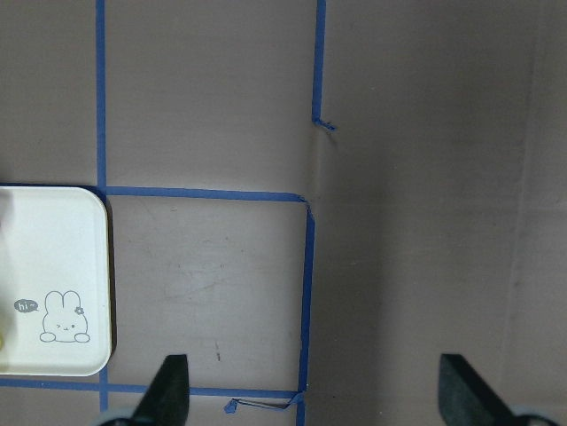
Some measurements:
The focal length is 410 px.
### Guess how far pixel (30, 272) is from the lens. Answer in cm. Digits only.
47.9

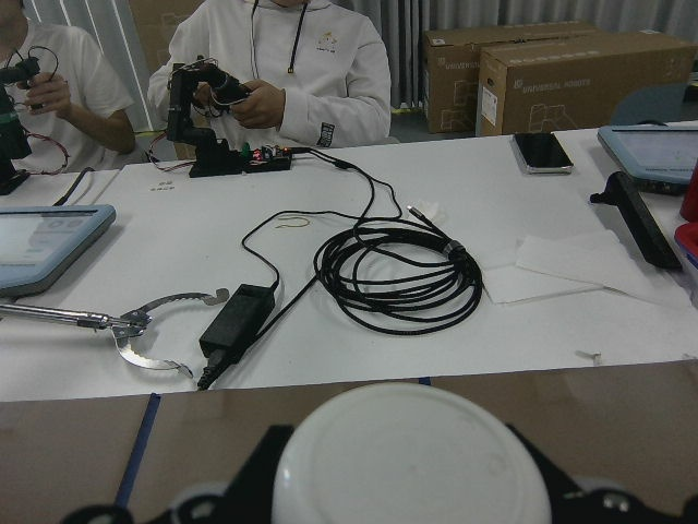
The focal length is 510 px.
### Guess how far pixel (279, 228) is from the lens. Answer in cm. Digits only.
81.5

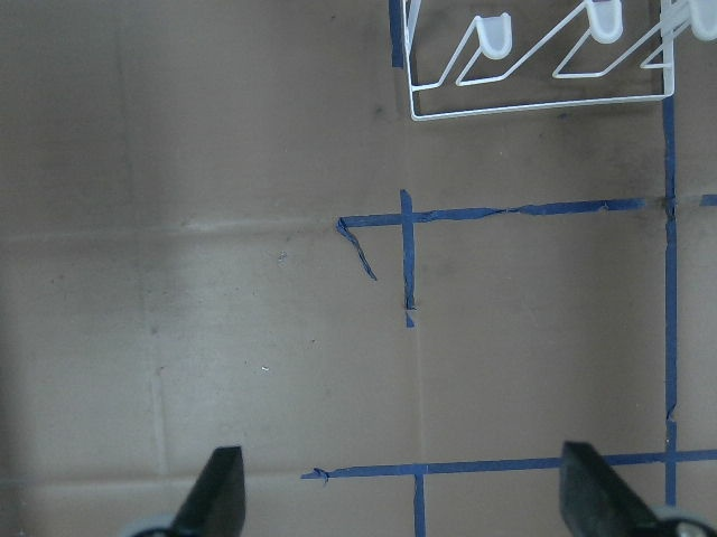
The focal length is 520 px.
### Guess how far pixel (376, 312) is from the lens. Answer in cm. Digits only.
48.9

